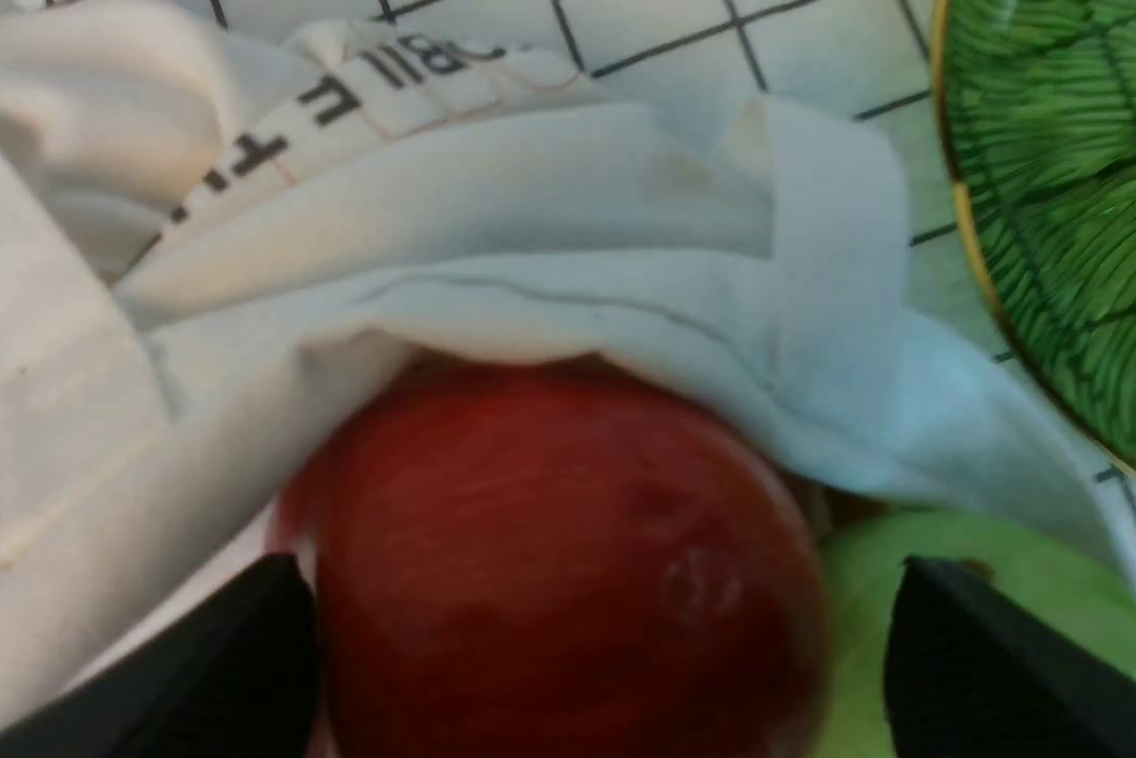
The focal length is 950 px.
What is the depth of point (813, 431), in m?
0.156
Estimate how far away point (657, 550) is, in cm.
11.3
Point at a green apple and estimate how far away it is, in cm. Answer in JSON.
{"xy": [1060, 585], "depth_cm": 15.3}
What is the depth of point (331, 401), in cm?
13.0
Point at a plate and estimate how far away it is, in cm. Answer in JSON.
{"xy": [1093, 87], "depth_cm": 27.3}
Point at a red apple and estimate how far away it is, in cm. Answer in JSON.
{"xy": [569, 582], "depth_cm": 11.1}
